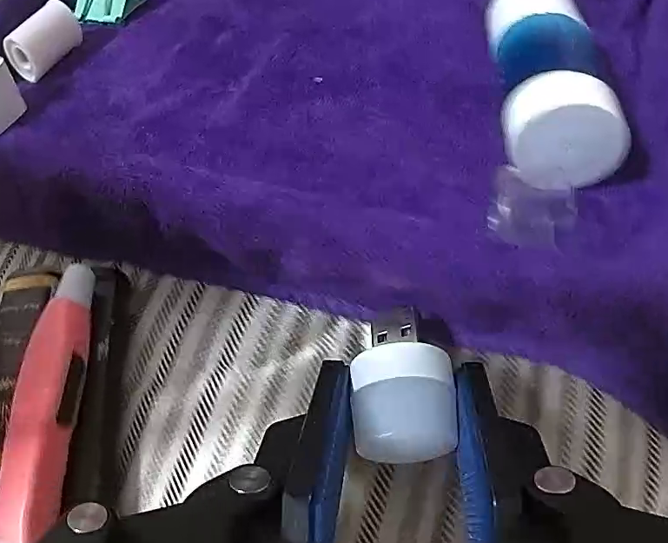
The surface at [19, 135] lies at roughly 19.9 centimetres from the camera.
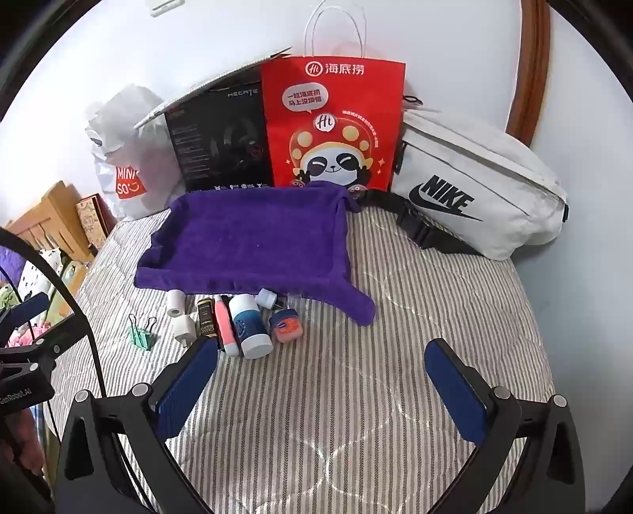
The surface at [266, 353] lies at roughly 27.2 centimetres from the camera.
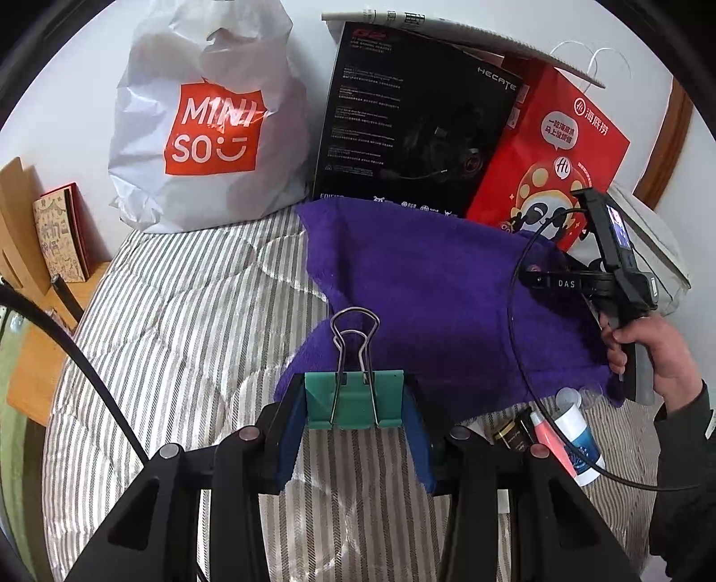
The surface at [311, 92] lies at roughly 21.8 centimetres from the camera.
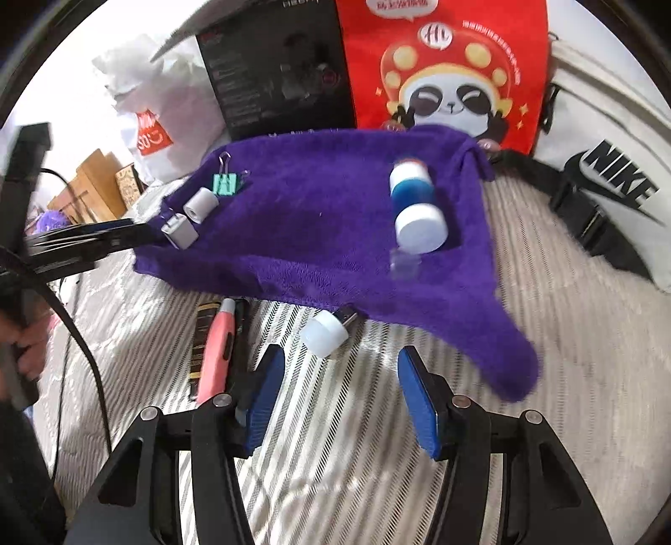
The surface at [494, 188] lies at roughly 22.7 centimetres from the camera.
